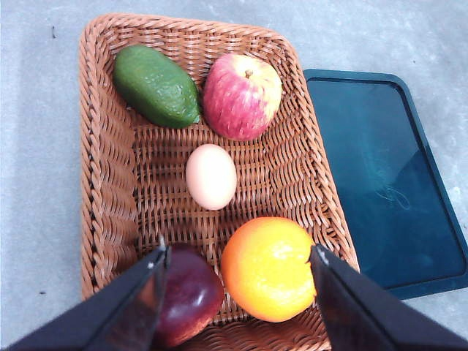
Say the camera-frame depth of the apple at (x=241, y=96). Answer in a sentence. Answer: The camera's distance to the apple at (x=241, y=96) comes out to 276 mm.
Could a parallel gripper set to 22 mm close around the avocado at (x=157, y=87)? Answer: nope
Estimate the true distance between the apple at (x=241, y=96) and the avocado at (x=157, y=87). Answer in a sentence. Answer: The Euclidean distance from the apple at (x=241, y=96) to the avocado at (x=157, y=87) measures 70 mm.
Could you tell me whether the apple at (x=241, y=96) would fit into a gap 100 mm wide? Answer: yep
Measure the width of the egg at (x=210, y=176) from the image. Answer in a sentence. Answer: The real width of the egg at (x=210, y=176) is roughly 43 mm.
